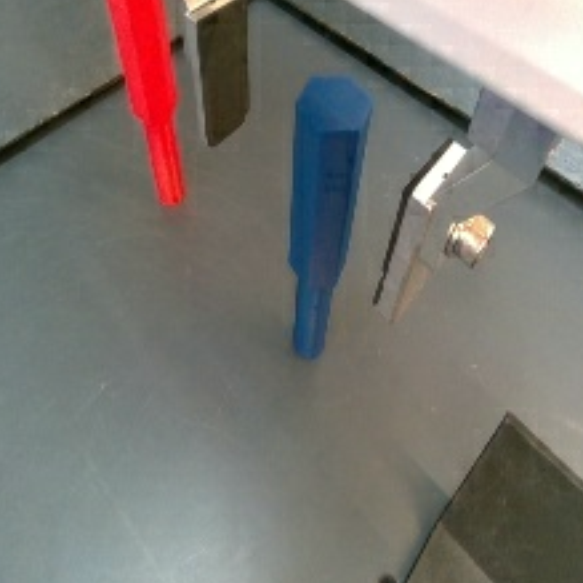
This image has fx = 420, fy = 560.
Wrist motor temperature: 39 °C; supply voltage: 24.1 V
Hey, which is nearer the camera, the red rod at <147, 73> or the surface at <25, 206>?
The red rod at <147, 73>
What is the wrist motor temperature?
39 °C
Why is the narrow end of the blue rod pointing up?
It isn't; the blue rod's narrow end points down.
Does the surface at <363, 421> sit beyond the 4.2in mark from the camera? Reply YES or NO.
YES
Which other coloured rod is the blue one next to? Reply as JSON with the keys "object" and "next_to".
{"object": "blue rod", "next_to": "red rod"}
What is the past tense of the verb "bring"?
The past tense of "bring" is "brought".
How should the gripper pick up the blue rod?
Grip its sides and lift gently.
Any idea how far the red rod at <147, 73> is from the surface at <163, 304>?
3.2in
